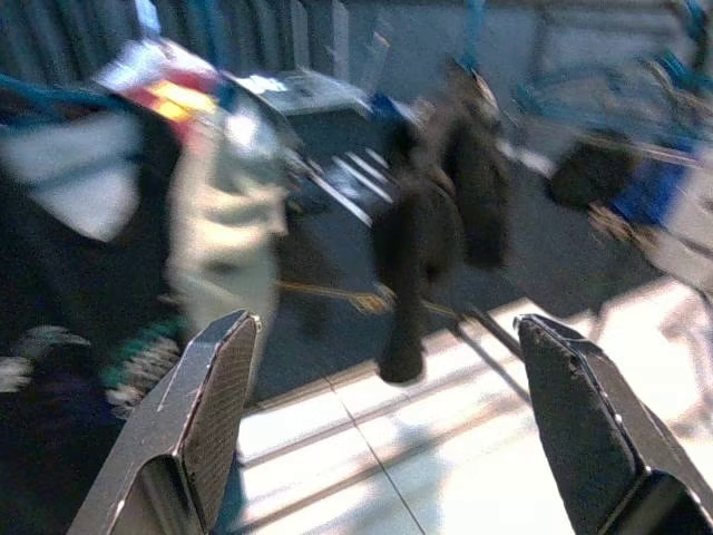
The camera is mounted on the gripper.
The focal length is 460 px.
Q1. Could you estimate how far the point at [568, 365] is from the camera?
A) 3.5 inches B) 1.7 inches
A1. A)

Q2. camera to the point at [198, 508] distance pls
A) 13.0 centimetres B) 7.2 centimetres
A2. B)

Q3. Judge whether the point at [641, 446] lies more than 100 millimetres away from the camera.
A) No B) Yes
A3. A)

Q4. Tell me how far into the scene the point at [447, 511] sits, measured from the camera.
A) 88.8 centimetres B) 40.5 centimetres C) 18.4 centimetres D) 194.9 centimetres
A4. A)

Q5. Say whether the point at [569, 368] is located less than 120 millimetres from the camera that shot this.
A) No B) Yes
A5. B)

